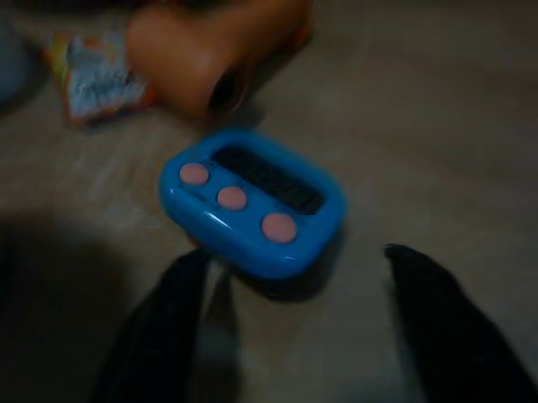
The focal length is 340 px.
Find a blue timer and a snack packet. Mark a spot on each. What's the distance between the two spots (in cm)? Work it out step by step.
Blue timer: pixel (252, 201), depth ≈ 11.8 cm
Snack packet: pixel (89, 72), depth ≈ 17.0 cm
Offset in the image plane ≈ 10.6 cm
Depth offset = 17.0 − 11.8 = 5.2 cm
Distance = √(offset in the image plane² + depth offset²) = √(10.6² + 5.2²) = 11.8 cm
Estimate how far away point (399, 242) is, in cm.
13.8
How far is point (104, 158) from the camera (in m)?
0.163
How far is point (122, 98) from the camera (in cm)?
17.1
